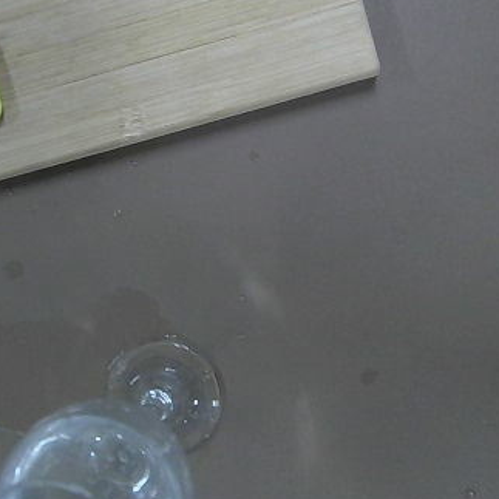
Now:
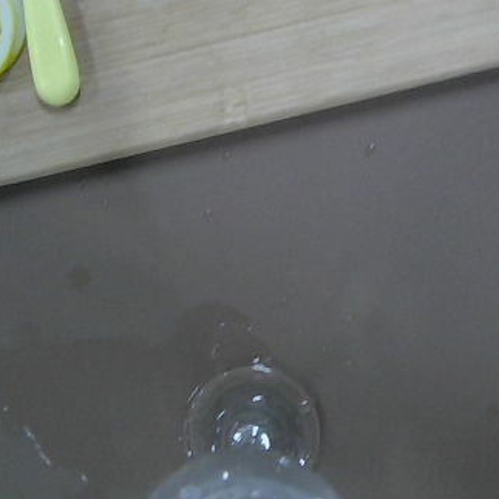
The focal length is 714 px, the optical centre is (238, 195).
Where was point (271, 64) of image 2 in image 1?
[161, 86]
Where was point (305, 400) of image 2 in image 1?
[206, 369]
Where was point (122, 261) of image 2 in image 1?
[48, 256]
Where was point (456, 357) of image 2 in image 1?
[331, 329]
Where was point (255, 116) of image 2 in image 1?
[150, 131]
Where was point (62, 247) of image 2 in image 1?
out of view
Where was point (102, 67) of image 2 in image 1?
[21, 94]
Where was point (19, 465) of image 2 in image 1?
out of view
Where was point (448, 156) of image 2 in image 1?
[319, 158]
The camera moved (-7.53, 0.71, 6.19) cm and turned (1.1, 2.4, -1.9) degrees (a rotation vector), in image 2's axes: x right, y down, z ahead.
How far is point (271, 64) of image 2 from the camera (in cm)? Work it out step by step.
In image 1: (161, 86)
Lens distortion: small
With the camera's turn undone = (161, 86) rotated by (-1.1, -2.4, 1.9) degrees = (134, 96)
Parallax in x = 134 - 271 = -137 px
Pixels from centre = 134 - 238 = -104 px
Depth = (focal length * move right - pixels from centre * move ahead) / parallax = (714 * (-7.53) - (-104) * 6.19) / (-137) = (-5376.42 - (-643.76)) / (-137) = -4732.66 / (-137) = 34.5 cm
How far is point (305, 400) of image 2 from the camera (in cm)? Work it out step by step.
In image 1: (206, 369)
Lens distortion: small
With the camera's turn undone = (206, 369) rotated by (-1.1, -2.4, 1.9) degrees = (170, 382)
Parallax in x = 170 - 305 = -135 px
Pixels from centre = 170 - 238 = -68 px
Depth = (focal length * move right - pixels from centre * move ahead) / parallax = (714 * (-7.53) - (-68) * 6.19) / (-135) = (-5376.42 - (-420.92)) / (-135) = -4955.5 / (-135) = 36.7 cm
